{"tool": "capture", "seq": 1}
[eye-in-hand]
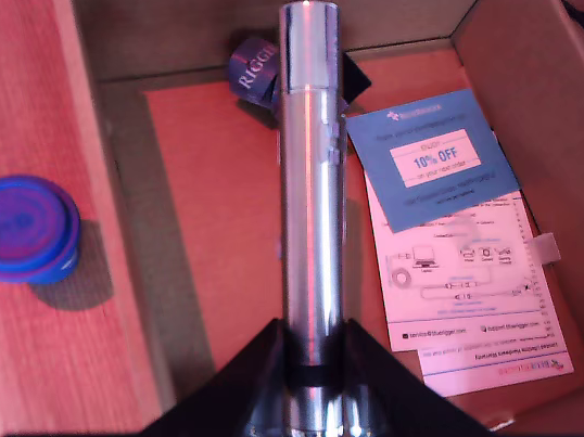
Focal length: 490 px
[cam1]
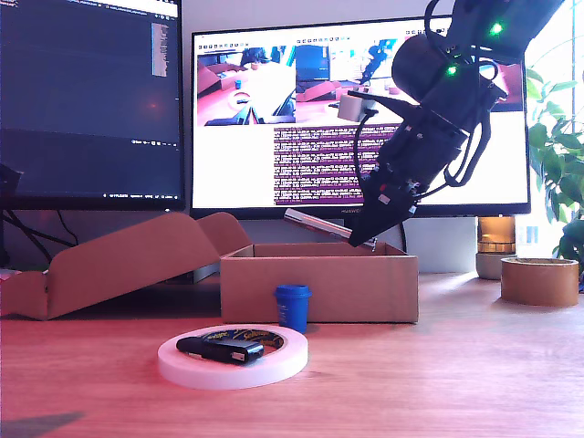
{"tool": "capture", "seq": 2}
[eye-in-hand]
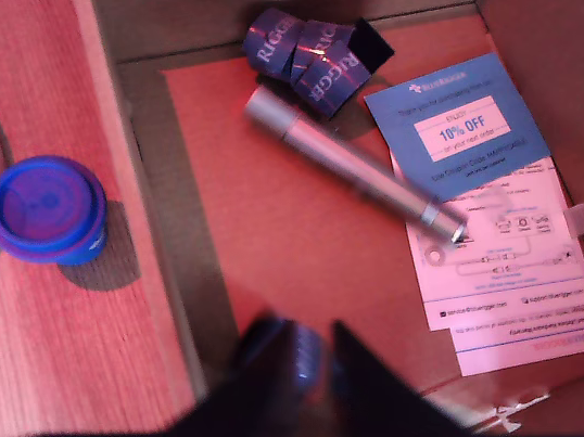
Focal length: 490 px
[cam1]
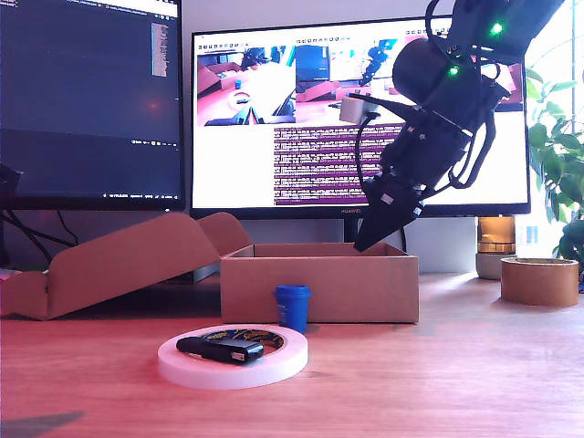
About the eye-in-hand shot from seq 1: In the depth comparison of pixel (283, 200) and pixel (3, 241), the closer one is pixel (283, 200).
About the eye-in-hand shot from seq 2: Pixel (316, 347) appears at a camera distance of 210 mm.
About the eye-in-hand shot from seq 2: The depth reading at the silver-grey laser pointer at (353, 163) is 222 mm.
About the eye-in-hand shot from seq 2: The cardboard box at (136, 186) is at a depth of 148 mm.
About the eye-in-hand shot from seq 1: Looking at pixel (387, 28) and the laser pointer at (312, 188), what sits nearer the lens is the laser pointer at (312, 188).
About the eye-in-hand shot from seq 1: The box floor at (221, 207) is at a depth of 230 mm.
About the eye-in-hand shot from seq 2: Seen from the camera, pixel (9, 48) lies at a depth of 228 mm.
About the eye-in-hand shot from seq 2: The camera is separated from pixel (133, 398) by 193 mm.
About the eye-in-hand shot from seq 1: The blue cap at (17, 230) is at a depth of 167 mm.
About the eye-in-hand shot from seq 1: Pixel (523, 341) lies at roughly 240 mm from the camera.
